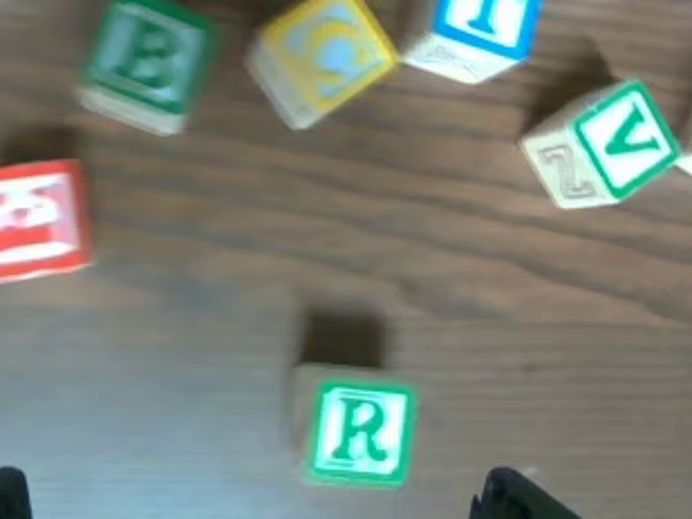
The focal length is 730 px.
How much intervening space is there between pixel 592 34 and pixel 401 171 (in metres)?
0.087

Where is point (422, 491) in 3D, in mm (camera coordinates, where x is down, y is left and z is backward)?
(78, -25, -252)

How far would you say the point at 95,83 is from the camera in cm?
19.4

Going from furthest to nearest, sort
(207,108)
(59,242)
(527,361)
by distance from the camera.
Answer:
(527,361), (207,108), (59,242)

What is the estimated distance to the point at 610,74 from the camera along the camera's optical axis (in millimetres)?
273

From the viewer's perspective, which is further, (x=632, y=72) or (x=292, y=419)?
(x=632, y=72)

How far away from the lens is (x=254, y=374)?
23.6cm

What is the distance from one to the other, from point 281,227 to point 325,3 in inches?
2.79

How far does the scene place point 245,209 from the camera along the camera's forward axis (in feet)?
0.771

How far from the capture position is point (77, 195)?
0.632 ft

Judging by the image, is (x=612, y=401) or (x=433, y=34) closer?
(x=433, y=34)

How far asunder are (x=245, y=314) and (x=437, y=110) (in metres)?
0.095

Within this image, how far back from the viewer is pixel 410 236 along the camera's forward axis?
0.824 ft

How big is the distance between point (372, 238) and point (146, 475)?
107mm

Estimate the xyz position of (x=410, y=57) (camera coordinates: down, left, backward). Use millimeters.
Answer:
(-67, -20, -244)

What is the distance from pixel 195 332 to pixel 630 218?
0.524ft

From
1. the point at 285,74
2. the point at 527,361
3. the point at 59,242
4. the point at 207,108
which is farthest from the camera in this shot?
the point at 527,361

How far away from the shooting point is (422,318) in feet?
0.827

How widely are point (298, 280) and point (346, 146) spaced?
0.156 feet

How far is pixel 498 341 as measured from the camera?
260 mm

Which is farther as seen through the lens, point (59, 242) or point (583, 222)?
point (583, 222)

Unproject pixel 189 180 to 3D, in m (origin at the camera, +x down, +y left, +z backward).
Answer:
(-0.026, 0.051, -0.230)

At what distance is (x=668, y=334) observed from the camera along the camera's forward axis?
27.9 centimetres
